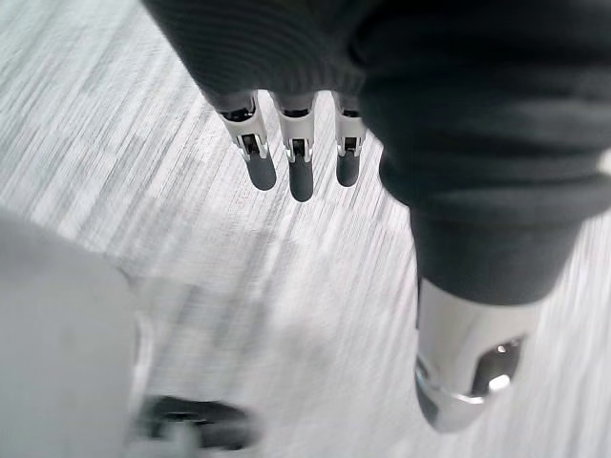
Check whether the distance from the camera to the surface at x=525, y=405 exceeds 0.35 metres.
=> yes
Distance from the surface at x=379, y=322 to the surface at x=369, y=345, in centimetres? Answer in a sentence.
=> The surface at x=379, y=322 lies at a distance from the surface at x=369, y=345 of about 5 centimetres.
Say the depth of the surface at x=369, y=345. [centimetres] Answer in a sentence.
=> The surface at x=369, y=345 lies at roughly 61 centimetres from the camera.
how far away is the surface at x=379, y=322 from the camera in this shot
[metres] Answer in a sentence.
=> Along the camera's viewing axis, the surface at x=379, y=322 is 0.63 metres out.
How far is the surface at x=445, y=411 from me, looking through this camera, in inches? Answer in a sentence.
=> The distance between the lens and the surface at x=445, y=411 is 4 inches.
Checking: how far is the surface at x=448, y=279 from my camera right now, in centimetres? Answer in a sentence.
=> The camera is separated from the surface at x=448, y=279 by 7 centimetres.
